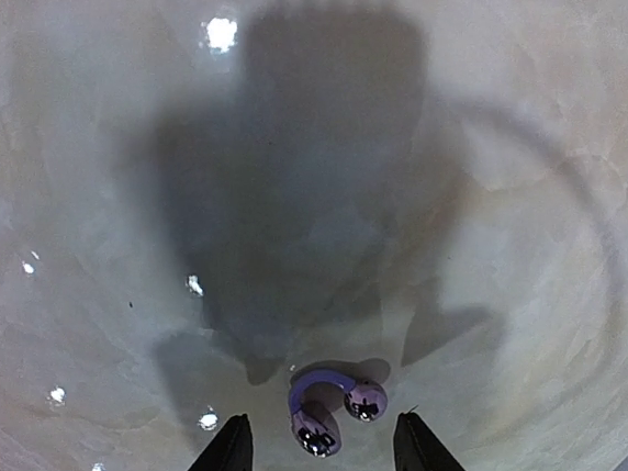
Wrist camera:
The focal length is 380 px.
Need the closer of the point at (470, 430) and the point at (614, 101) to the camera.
The point at (614, 101)

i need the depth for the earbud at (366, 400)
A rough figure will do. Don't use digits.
One hundred three millimetres

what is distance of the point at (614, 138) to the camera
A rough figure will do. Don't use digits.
Eighty-two millimetres

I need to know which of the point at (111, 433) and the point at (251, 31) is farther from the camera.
The point at (111, 433)

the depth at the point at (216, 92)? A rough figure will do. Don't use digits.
Seventy millimetres

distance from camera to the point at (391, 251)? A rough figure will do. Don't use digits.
Ninety millimetres

